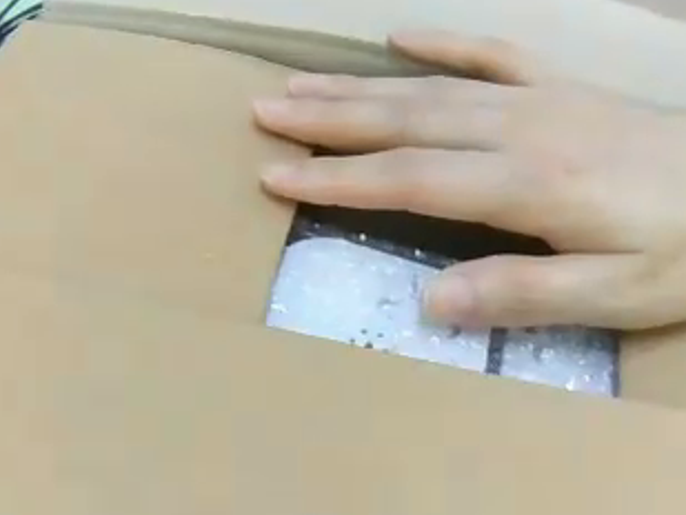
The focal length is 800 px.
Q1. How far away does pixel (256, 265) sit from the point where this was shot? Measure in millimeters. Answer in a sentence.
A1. From the lens, pixel (256, 265) is about 226 mm away.

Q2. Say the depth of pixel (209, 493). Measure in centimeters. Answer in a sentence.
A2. In camera coordinates, pixel (209, 493) has a depth of 16.9 cm.

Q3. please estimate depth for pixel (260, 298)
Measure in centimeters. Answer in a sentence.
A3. Pixel (260, 298) appears at a camera distance of 21.8 cm.

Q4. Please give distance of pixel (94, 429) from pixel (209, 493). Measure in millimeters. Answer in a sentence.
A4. The direct distance between pixel (94, 429) and pixel (209, 493) works out to 33 mm.

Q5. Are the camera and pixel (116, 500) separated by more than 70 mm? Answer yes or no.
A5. Yes.

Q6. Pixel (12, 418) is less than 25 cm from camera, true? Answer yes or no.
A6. Yes.

